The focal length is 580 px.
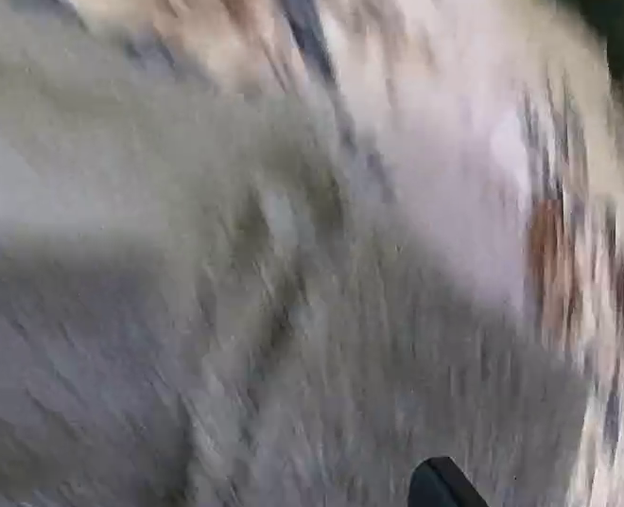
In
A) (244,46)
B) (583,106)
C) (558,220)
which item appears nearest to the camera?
(244,46)

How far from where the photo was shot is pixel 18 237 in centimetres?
20.6

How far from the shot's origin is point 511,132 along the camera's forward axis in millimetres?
527

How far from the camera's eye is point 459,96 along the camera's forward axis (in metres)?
0.47

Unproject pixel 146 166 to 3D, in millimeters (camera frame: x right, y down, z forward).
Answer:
(-74, -40, 255)

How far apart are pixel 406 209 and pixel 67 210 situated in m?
0.22

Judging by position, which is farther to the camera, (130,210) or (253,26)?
(253,26)

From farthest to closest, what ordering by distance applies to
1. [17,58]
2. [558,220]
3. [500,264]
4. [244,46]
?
[558,220], [500,264], [244,46], [17,58]

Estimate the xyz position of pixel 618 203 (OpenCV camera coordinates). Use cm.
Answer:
(45.1, -7.8, 76.8)

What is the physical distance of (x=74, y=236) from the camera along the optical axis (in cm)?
22.3

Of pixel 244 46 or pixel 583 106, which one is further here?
pixel 583 106

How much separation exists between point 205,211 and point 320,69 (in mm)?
136

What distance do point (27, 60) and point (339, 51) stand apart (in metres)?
0.21

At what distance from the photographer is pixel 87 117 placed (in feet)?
0.79

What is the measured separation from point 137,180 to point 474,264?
26.9 cm

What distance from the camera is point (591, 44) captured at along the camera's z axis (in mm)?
834

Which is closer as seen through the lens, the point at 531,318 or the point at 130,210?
the point at 130,210

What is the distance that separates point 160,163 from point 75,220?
0.05 m

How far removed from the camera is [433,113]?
43.1 cm

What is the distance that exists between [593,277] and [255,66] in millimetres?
490

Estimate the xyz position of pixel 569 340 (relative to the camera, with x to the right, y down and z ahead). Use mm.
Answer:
(262, 80, 544)

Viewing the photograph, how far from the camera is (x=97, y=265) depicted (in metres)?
0.23

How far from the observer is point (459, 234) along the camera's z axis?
1.379ft
